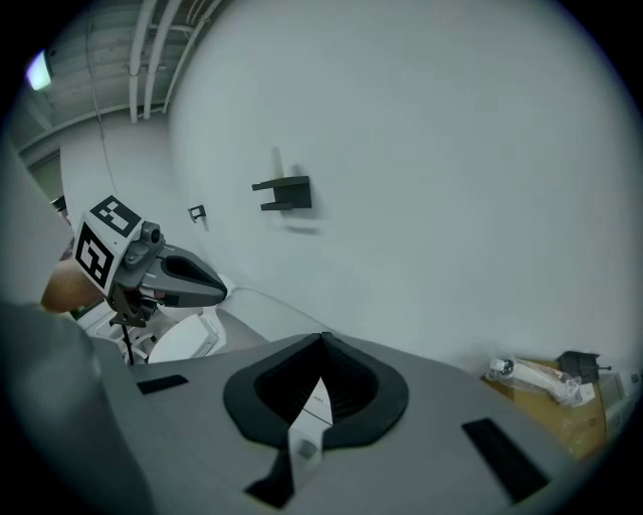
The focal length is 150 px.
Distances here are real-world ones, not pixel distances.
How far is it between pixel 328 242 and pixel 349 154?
26.1 cm

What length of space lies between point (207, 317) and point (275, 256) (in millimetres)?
673

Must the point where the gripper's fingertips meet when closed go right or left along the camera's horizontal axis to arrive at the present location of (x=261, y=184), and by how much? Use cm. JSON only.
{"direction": "left", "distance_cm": 16.6}

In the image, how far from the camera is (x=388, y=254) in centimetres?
38.5

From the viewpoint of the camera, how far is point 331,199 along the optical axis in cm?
41.0

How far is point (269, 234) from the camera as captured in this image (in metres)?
0.639

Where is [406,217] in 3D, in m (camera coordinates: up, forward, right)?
(0.101, 0.319, 0.195)

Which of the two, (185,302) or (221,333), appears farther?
(221,333)

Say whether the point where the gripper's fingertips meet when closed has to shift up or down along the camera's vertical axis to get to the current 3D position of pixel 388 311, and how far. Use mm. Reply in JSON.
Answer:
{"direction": "down", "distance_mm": 108}

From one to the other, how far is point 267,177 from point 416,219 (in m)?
0.503

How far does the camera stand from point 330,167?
0.366 m

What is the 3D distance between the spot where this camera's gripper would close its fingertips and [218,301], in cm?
14.2

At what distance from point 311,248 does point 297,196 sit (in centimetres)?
18.3

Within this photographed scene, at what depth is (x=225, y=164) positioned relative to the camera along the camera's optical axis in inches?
24.29

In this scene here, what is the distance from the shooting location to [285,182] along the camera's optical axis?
0.353m

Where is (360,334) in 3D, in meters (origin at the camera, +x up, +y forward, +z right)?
(-0.299, 0.582, 0.156)

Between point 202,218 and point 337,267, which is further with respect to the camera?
point 202,218

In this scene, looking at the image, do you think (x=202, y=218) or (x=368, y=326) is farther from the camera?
(x=202, y=218)

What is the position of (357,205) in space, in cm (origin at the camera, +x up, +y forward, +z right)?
(14.5, 37.6, 9.0)

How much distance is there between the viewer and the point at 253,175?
53.7cm

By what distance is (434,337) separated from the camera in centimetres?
39.3

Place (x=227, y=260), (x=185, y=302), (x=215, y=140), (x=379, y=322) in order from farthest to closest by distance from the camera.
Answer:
1. (x=227, y=260)
2. (x=215, y=140)
3. (x=379, y=322)
4. (x=185, y=302)

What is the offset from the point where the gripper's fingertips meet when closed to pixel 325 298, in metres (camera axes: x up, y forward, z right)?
(-0.095, 0.499, 0.018)

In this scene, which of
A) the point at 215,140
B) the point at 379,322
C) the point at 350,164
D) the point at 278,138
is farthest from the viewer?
the point at 215,140

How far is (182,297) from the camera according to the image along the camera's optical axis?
136 millimetres

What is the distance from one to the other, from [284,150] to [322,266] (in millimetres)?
407

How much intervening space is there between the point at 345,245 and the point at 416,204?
22.4 centimetres
